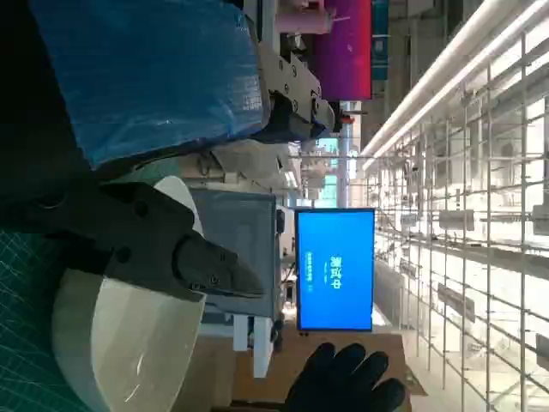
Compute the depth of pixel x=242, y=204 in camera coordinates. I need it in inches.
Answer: About 47.3 inches
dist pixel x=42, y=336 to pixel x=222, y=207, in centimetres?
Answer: About 98.2 centimetres
